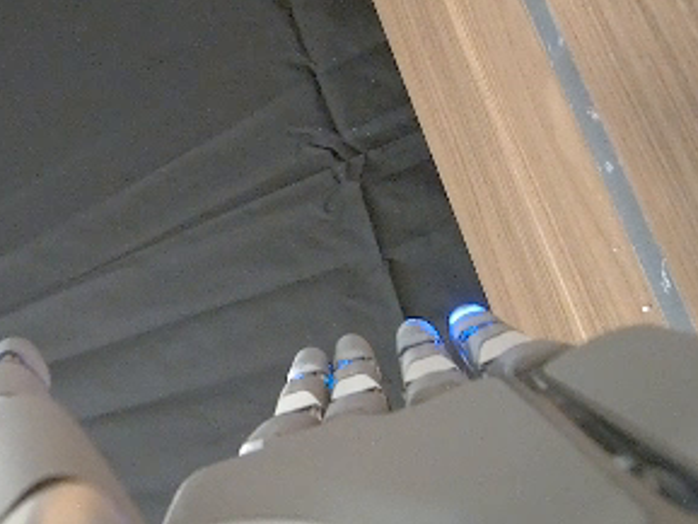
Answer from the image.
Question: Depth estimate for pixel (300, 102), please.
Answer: approx. 67 centimetres

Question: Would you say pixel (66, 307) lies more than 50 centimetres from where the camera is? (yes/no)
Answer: yes

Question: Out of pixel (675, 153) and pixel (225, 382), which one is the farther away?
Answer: pixel (225, 382)

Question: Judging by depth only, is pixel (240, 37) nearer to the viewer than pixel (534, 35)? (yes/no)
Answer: no

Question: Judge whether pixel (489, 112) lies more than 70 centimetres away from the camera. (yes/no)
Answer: no

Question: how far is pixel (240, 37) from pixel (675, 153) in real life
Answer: approx. 57 centimetres

